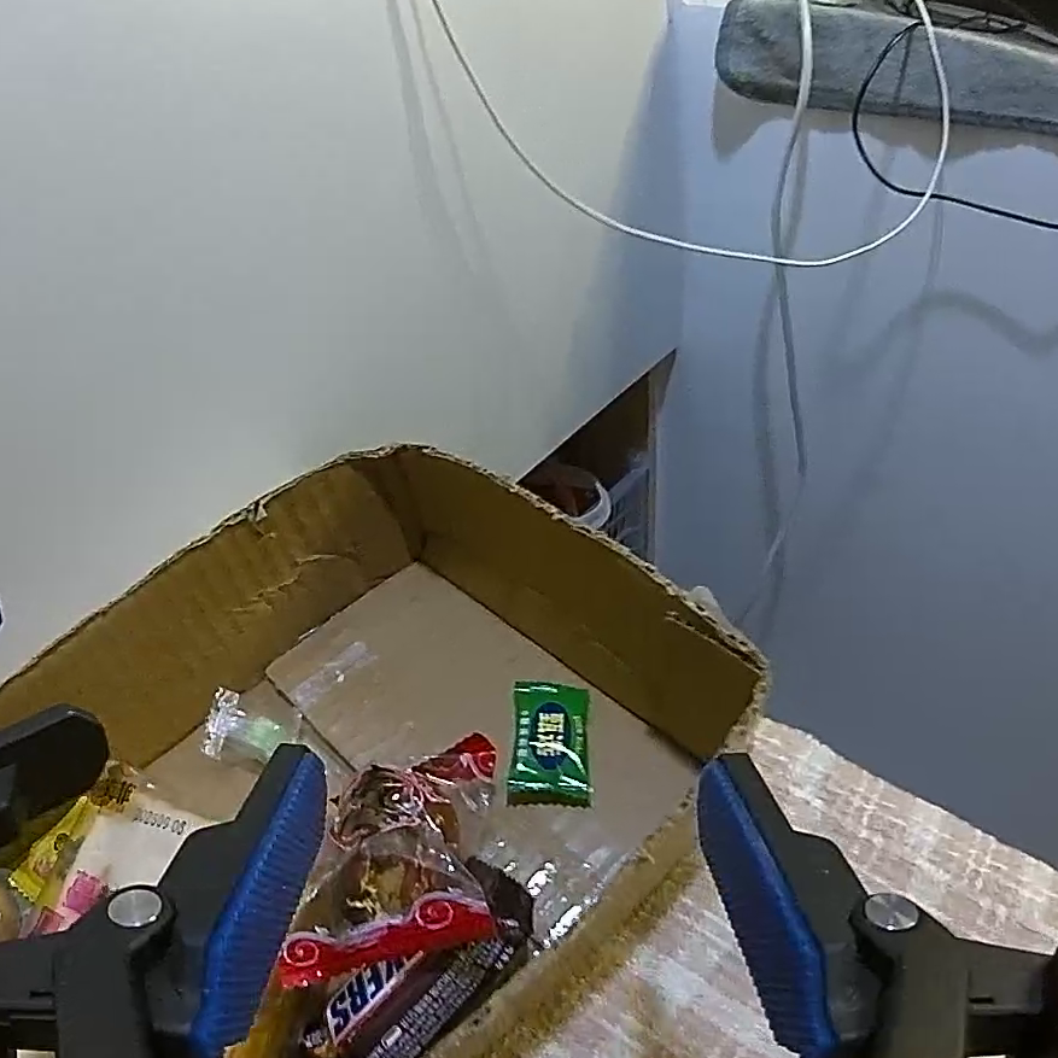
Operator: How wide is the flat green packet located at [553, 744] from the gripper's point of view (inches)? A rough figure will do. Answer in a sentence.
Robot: The estimated width of the flat green packet located at [553, 744] is 1 in.
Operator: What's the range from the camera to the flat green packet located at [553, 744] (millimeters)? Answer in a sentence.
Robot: From where the picture was taken, the flat green packet located at [553, 744] is about 227 mm away.
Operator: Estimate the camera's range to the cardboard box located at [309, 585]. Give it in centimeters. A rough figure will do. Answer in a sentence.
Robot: The cardboard box located at [309, 585] has a depth from the camera of 27 cm.
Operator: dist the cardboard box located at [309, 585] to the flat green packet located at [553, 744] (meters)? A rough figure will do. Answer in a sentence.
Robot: Between the cardboard box located at [309, 585] and the flat green packet located at [553, 744], the distance is 0.11 m.
